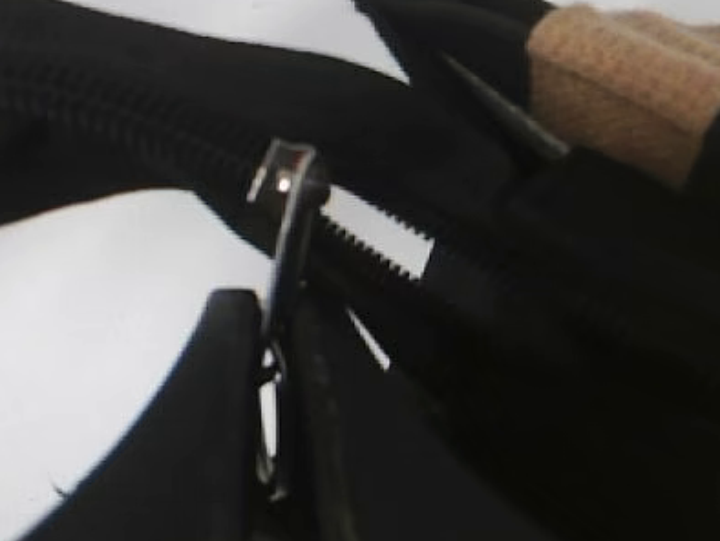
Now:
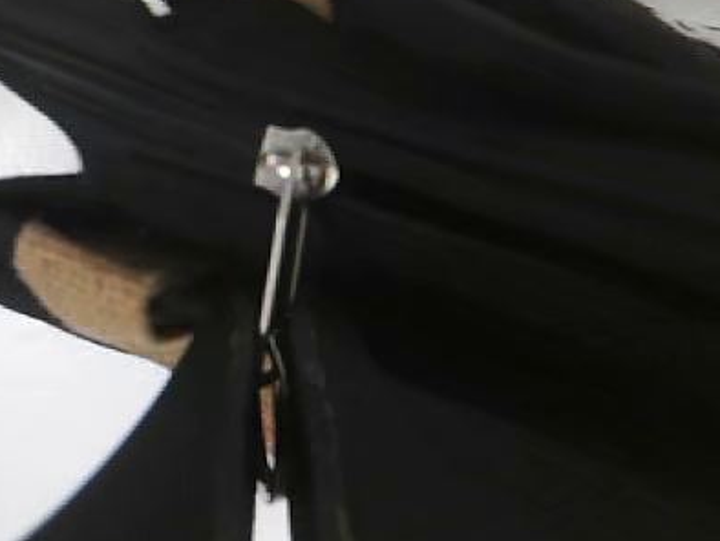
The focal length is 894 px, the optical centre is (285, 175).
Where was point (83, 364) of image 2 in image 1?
hidden
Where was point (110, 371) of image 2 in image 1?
hidden
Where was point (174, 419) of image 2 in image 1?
on the gripper
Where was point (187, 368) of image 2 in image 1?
on the gripper
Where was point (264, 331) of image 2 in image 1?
on the gripper
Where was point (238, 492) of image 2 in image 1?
on the gripper
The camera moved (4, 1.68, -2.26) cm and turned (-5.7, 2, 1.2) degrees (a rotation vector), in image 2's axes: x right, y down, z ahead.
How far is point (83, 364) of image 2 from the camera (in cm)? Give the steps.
In image 1: hidden, so can't triangulate
Depth by eye ~ 35.6 cm
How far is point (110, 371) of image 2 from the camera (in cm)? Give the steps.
In image 1: hidden, so can't triangulate
Depth by eye ~ 35.0 cm
